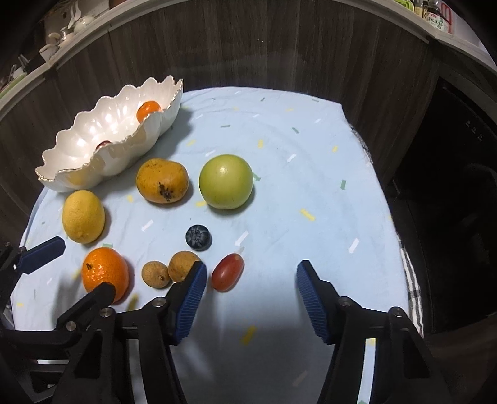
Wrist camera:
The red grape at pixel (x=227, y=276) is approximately 19mm in width.
